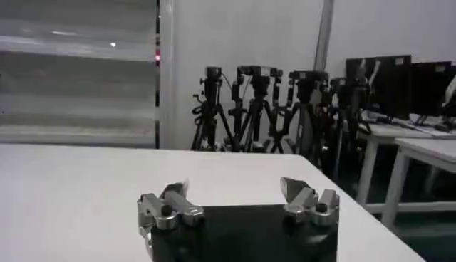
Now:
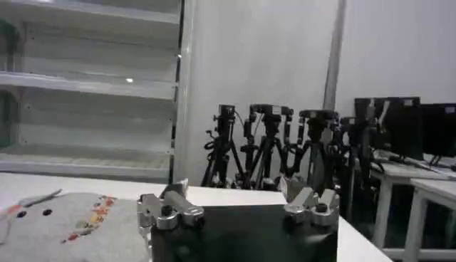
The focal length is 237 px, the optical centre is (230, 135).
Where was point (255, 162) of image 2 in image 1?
[244, 126]
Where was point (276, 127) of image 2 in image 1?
[265, 90]
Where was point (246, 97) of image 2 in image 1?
[233, 58]
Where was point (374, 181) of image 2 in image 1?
[361, 142]
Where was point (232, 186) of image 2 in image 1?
[221, 149]
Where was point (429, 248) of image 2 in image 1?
[407, 201]
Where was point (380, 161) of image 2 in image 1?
[368, 122]
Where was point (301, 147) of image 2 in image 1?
[290, 109]
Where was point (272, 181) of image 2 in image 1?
[261, 145]
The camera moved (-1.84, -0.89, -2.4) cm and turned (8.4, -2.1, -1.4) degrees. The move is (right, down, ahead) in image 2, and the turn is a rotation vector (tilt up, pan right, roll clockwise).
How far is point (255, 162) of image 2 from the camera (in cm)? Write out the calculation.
Match in image 1: (244, 126)
Lens distortion: small
Without the rotation = (244, 126) rotated by (-8.4, 2.1, 1.4) degrees = (253, 161)
Disparity in x = 253 - 255 = -2 px, too small to triangulate
Estimated depth ≈ 130.6 cm
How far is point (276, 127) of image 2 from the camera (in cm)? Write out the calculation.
Match in image 1: (265, 90)
Lens distortion: small
Without the rotation = (265, 90) rotated by (-8.4, 2.1, 1.4) degrees = (274, 126)
Disparity in x = 274 - 276 = -2 px, too small to triangulate
Estimated depth ≈ 129.1 cm
